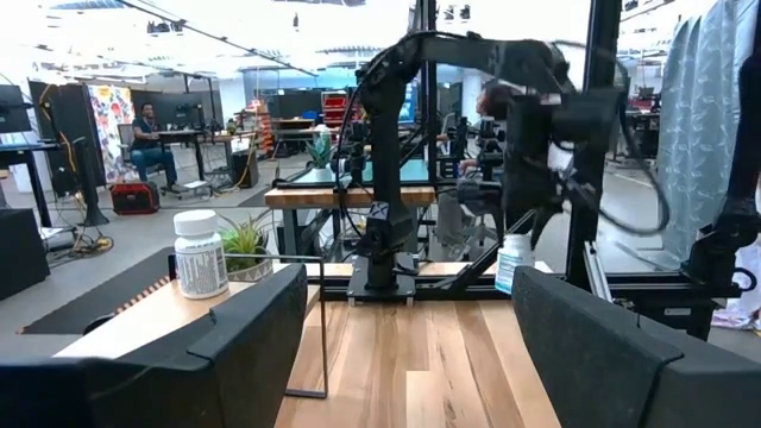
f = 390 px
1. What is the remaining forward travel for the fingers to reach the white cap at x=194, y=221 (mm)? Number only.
291
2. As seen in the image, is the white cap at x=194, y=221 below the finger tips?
no
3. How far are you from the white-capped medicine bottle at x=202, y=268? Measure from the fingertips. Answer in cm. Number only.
37.8
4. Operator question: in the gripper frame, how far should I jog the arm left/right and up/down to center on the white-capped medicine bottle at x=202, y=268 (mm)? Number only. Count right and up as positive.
(-210, -141)
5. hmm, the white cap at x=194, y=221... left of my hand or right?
left
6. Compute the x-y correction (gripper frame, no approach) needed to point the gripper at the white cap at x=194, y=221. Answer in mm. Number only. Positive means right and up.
(-215, -90)
